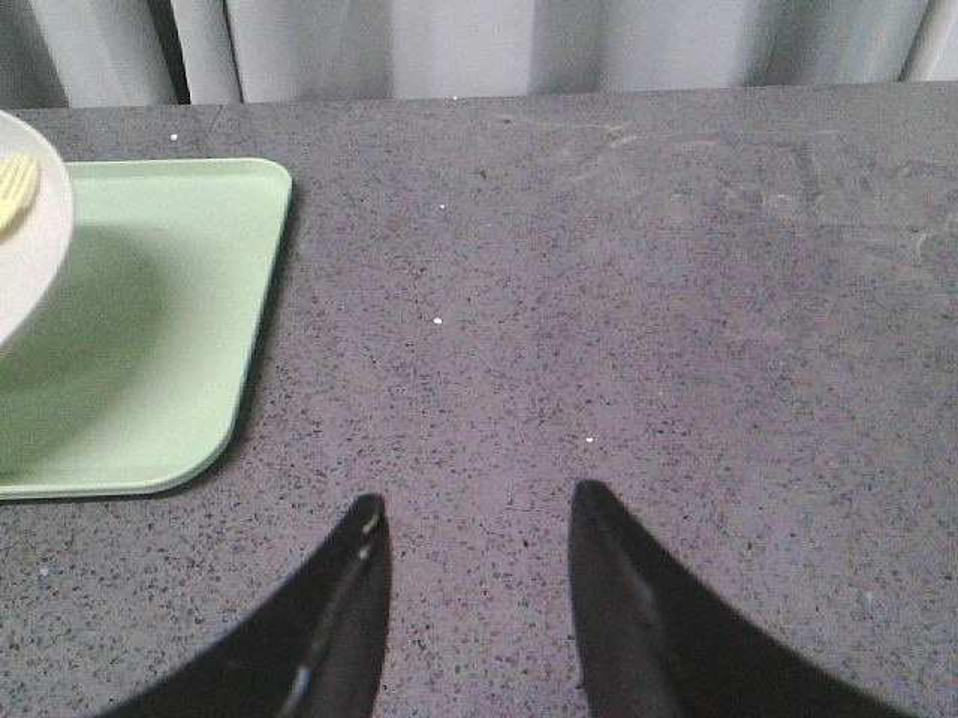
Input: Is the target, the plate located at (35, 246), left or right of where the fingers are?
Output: Left for the plate located at (35, 246).
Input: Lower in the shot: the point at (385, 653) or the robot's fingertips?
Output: The point at (385, 653) is lower in the shot.
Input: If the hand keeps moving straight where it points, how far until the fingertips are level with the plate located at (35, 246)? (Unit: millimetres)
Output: Approx. 246mm.
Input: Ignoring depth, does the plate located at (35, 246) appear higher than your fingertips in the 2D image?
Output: Yes.
